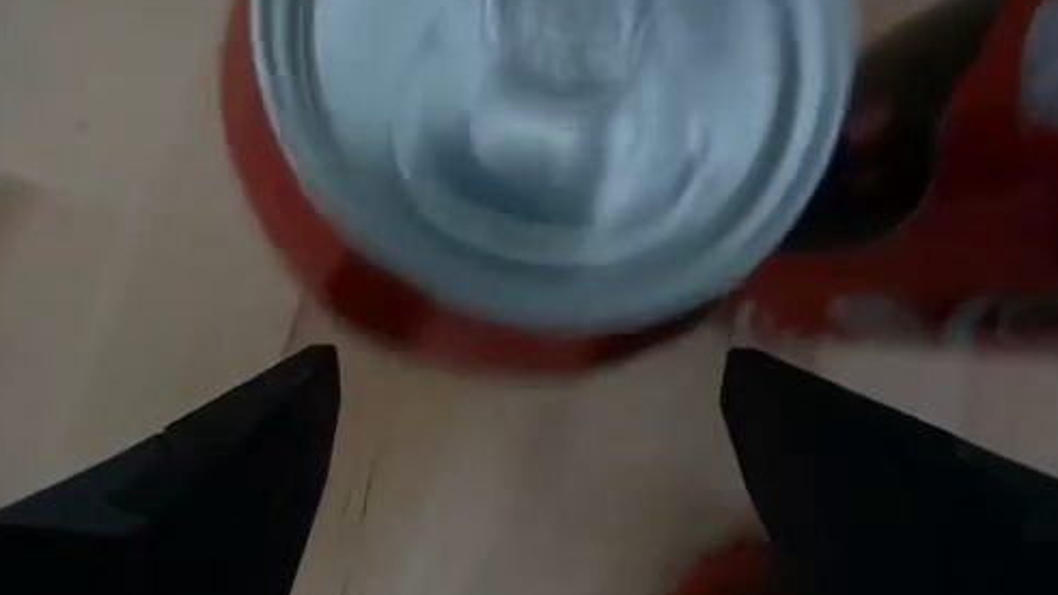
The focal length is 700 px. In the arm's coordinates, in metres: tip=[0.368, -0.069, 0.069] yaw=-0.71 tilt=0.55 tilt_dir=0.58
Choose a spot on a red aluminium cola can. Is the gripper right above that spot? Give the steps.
Red aluminium cola can: at (975, 238)
Spot straight below the gripper: (468, 386)
Offset right in the picture ~ 0.059 m
Offset up in the picture ~ 0.020 m
Picture right, in the arm's axes = (cos(yaw), sin(yaw)) = (cos(-0.71), sin(-0.71)) = (0.758, -0.652)
Picture up, in the arm's axes = (-sin(yaw), cos(yaw)) = (0.652, 0.758)
Move = offset right * picture right + offset up * picture up = 0.059 * (0.758, -0.652) + 0.020 * (0.652, 0.758) = (0.058, -0.023) m
Goal = tip + move = (0.368, -0.069) + (0.058, -0.023) = (0.426, -0.092) m
Length of the move = sqrt(0.058**2 + (-0.023)**2) = 0.062 m
Lined up (within 0.02 m)? 0.062 >= 0.02, so no
